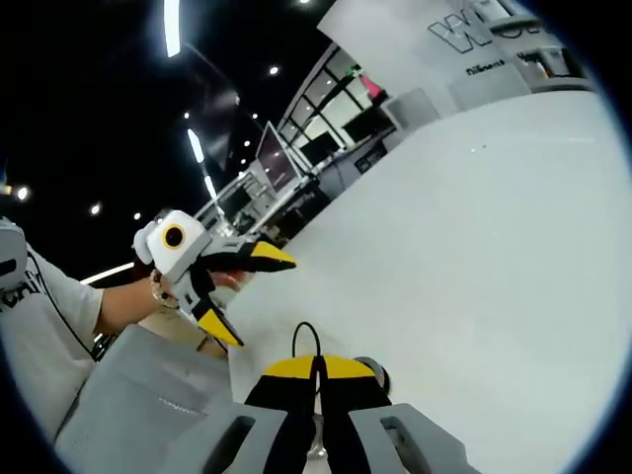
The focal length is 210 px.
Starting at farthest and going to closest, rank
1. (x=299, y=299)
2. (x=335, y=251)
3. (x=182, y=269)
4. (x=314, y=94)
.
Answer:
(x=314, y=94), (x=335, y=251), (x=299, y=299), (x=182, y=269)

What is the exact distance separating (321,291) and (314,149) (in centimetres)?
259.9

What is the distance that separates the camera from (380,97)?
73.82 inches

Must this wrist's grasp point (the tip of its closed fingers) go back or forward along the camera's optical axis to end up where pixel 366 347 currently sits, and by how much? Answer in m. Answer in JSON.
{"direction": "forward", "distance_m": 0.040}

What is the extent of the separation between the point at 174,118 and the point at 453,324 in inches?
121.26

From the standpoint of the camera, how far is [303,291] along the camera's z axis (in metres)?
0.324

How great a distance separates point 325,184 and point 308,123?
2334 mm

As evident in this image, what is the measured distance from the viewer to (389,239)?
27.9 centimetres

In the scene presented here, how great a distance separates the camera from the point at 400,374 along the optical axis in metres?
0.124

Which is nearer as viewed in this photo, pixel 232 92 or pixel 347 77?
pixel 232 92

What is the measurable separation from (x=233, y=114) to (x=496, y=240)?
669 mm

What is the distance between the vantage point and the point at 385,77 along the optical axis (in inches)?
66.21

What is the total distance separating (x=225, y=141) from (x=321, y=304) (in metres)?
0.722

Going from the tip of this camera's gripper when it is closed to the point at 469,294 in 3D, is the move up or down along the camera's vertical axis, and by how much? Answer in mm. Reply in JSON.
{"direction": "up", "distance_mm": 26}

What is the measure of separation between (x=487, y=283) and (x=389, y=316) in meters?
0.093

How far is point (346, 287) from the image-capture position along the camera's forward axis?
258 mm

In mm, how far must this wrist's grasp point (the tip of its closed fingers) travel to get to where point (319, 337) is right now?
96

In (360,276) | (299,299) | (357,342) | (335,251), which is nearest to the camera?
(357,342)

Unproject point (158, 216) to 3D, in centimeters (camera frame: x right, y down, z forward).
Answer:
(-316.8, -65.9, 320.5)

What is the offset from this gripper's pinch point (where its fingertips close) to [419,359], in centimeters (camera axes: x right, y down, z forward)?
(6.9, 1.8, -0.2)

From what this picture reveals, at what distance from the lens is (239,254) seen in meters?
0.210

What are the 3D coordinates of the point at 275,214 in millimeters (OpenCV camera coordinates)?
(-138, -111, 644)

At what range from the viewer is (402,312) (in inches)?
6.69

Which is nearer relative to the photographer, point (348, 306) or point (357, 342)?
point (357, 342)

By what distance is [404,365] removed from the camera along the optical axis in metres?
0.128

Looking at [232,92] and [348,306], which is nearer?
[348,306]

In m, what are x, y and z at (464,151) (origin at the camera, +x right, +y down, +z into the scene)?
(0.308, -0.208, 0.325)
